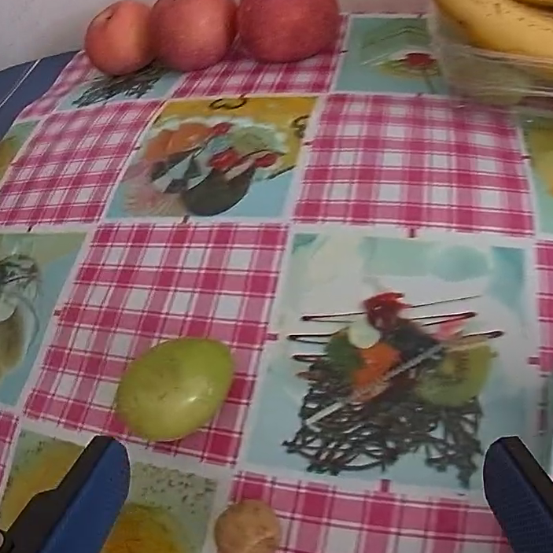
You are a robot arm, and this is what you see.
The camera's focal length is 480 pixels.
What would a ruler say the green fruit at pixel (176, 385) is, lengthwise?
5.1 cm
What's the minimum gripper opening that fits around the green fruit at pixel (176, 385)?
3.6 cm
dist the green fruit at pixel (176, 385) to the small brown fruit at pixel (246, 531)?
6.0 cm
